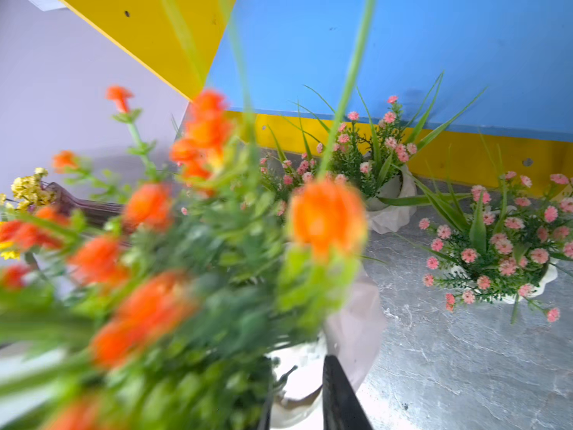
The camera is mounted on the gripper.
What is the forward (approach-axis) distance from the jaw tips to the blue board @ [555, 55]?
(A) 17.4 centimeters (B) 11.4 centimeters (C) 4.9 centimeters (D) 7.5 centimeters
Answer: A
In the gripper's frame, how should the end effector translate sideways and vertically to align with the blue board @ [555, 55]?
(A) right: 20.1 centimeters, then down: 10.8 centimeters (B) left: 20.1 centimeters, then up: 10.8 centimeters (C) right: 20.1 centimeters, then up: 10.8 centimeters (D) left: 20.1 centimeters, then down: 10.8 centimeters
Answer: C
